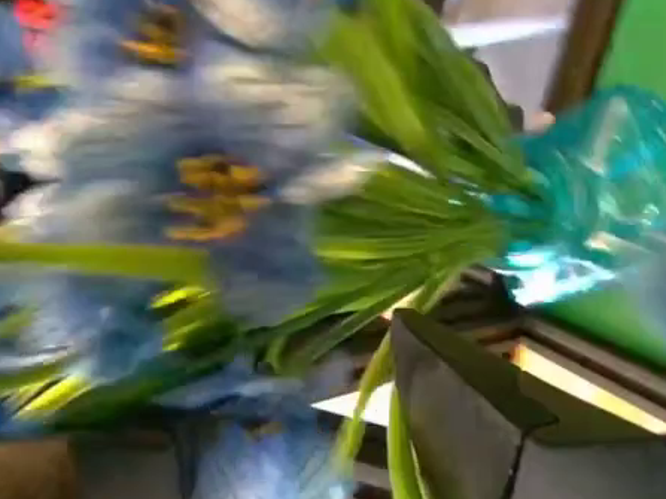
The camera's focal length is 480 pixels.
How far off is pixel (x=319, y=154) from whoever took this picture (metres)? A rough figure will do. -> 0.08 m.
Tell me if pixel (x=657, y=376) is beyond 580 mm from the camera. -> No.
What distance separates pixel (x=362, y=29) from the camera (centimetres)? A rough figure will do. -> 9 cm.
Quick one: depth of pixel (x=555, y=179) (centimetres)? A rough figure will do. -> 15 cm.
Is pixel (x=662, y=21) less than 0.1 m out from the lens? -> No.
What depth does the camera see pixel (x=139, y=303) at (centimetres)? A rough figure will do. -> 7 cm.
